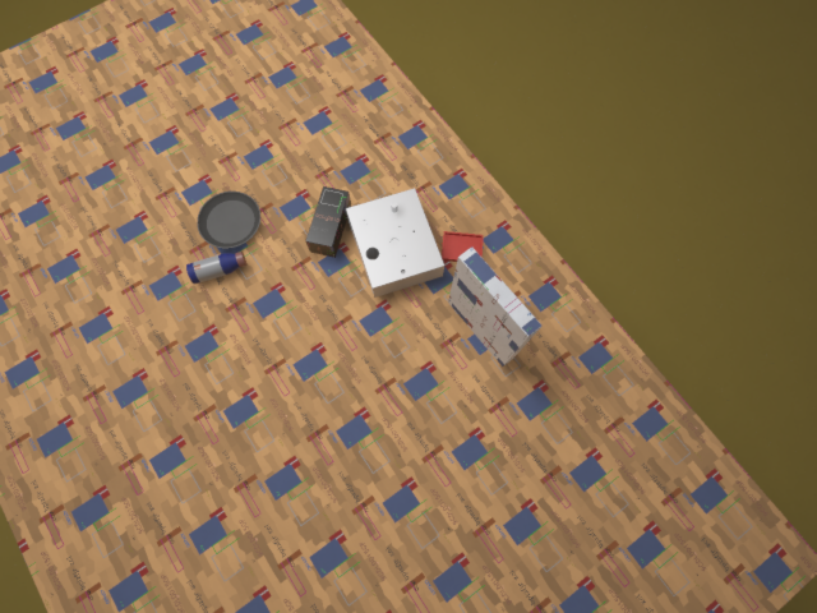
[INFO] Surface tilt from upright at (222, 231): 90 degrees
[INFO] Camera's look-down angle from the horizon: 72 degrees
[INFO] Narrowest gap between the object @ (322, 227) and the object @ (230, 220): 11.9 cm
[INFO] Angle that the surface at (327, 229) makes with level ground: 0 degrees
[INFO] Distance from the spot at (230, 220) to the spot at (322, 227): 22.0 cm
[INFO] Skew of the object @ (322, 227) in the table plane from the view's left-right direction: 77 degrees
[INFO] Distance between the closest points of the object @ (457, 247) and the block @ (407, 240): 0.9 cm
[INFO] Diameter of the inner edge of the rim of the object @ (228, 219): 13.1 cm
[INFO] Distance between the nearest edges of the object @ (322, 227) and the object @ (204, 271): 13.2 cm
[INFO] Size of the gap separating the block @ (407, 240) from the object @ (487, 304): 5.2 cm
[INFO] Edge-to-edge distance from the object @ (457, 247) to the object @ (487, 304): 7.2 cm
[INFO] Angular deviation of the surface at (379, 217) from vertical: 90 degrees
